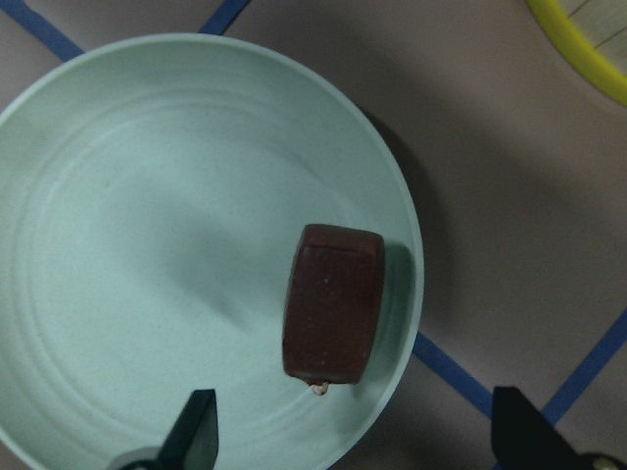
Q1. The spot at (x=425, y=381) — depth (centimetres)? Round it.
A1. ~21 cm

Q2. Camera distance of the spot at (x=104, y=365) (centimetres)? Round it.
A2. ~21 cm

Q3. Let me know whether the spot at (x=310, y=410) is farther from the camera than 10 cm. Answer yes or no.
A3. yes

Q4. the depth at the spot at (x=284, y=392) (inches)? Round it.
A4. ~8 in

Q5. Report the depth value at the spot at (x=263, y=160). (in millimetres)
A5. ~207 mm

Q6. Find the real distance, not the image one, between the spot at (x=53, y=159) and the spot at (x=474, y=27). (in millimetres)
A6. ~200 mm

